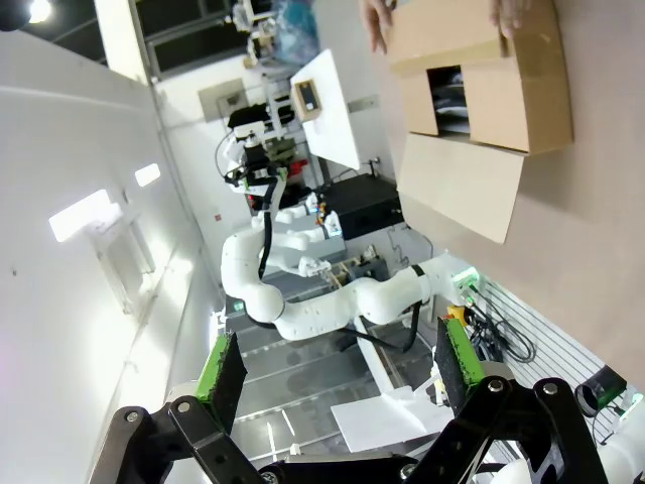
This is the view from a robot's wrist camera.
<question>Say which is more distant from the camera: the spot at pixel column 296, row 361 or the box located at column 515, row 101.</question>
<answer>the spot at pixel column 296, row 361</answer>
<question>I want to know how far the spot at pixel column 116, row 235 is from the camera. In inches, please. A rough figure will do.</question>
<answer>about 124in</answer>
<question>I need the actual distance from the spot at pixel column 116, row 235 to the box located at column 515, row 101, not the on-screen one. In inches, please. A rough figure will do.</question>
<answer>about 140in</answer>
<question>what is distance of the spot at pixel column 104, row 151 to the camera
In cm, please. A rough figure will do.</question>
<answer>about 327cm</answer>
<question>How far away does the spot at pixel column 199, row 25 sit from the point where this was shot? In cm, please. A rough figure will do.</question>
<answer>about 559cm</answer>
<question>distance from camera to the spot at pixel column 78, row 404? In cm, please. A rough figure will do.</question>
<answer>about 177cm</answer>
